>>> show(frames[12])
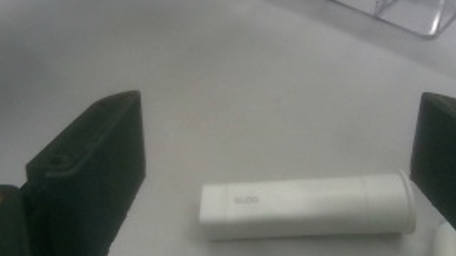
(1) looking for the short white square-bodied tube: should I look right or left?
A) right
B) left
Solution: A
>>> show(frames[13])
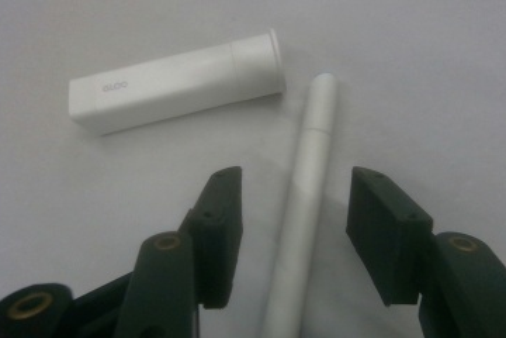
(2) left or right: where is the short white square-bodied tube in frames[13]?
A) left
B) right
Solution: A
